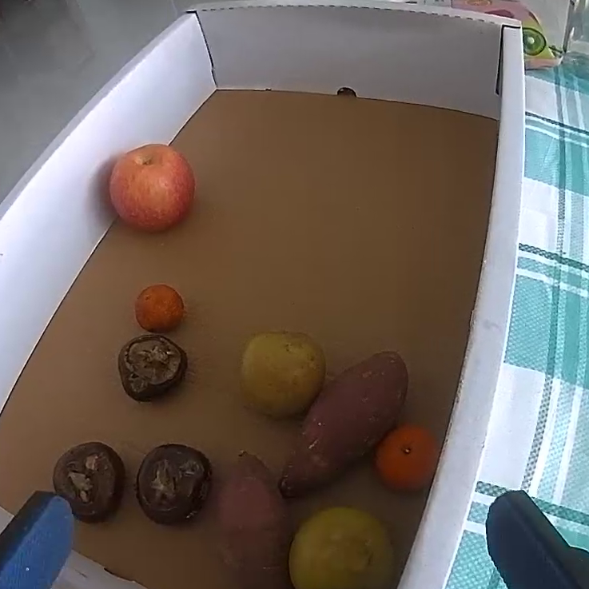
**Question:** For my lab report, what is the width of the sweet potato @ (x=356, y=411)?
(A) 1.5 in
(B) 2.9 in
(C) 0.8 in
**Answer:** A

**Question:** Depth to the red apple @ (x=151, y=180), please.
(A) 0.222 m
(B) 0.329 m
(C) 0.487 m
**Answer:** B

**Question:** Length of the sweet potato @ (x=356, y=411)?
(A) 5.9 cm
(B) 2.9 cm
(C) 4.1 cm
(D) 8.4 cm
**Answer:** D

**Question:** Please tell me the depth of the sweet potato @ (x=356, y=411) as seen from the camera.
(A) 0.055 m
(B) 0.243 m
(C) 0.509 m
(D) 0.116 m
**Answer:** B

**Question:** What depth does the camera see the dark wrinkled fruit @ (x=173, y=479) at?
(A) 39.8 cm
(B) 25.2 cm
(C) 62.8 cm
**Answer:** B

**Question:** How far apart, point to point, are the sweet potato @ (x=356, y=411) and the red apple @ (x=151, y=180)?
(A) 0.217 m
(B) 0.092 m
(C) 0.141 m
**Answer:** A

